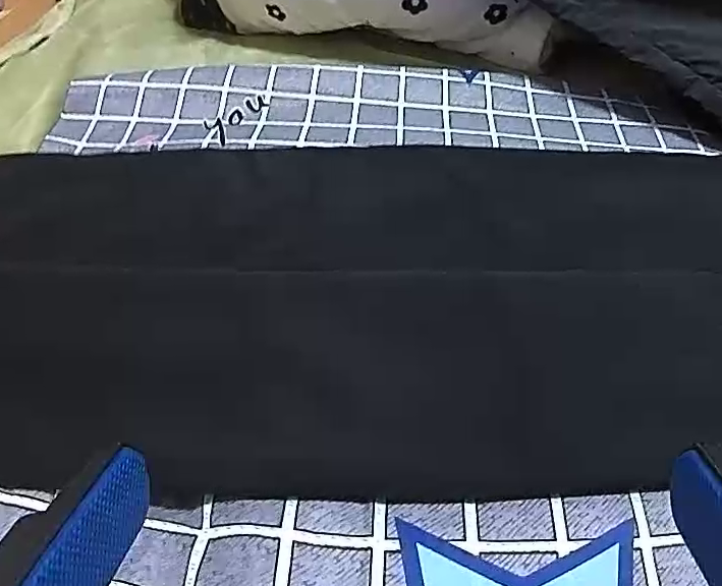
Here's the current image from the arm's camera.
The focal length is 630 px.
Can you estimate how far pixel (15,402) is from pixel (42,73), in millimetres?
517 millimetres

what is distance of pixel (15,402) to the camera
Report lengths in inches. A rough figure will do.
12 inches

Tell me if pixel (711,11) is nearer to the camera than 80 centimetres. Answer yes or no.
Yes

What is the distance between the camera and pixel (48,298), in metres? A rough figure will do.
0.35 metres

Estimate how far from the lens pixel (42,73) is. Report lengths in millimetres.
659 millimetres

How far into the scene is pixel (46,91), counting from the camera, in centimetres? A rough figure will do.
60 centimetres

